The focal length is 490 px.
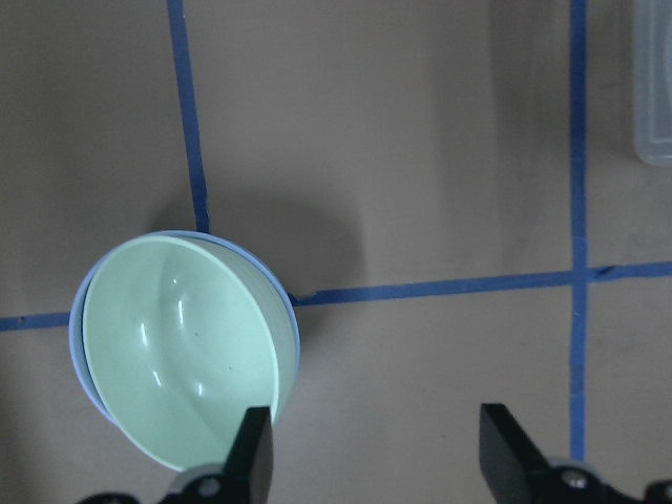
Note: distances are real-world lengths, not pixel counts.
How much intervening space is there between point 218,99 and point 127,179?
0.080 meters

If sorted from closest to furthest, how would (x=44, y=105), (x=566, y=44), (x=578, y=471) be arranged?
1. (x=578, y=471)
2. (x=566, y=44)
3. (x=44, y=105)

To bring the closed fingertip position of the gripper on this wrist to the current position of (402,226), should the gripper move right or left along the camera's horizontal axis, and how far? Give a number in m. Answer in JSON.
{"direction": "right", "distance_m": 0.030}

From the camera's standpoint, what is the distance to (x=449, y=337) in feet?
1.081

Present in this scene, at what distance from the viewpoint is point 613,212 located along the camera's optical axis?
1.012ft

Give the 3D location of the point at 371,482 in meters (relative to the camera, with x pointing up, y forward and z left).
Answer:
(-0.167, 0.354, -0.024)

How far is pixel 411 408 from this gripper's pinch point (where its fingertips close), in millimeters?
192

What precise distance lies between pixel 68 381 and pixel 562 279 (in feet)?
1.145

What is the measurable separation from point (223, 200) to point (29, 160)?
0.427ft

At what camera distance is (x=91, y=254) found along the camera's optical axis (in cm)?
33.1

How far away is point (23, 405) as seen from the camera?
0.355m

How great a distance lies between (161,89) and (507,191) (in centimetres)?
22.8

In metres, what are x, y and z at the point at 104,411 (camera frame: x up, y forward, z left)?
(-0.097, 0.299, 0.143)

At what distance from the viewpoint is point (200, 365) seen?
0.330 meters

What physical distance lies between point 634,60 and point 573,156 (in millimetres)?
65

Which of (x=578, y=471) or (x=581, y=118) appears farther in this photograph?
(x=581, y=118)

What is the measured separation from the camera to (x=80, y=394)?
1.154 feet

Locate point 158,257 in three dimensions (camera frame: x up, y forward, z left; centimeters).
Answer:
(-0.4, 30.2, 11.1)

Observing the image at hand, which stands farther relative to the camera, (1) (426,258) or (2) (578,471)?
(1) (426,258)

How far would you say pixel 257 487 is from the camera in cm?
12.4

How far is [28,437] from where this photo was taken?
0.360 m

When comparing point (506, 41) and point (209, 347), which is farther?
point (209, 347)

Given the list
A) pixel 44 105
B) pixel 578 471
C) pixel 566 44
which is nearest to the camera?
pixel 578 471

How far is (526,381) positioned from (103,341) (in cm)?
27.5

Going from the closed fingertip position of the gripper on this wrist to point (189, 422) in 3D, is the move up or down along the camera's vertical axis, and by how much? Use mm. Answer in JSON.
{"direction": "down", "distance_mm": 51}

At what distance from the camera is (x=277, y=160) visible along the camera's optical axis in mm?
313

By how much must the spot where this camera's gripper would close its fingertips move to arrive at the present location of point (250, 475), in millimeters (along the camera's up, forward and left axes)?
(5, -46, 32)
